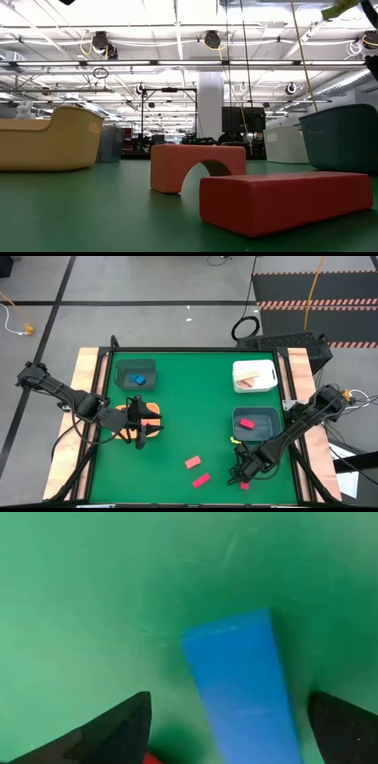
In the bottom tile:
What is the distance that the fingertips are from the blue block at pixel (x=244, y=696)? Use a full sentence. Distance from the claw tips to the blue block at pixel (x=244, y=696) is estimated at 0.3 inches.
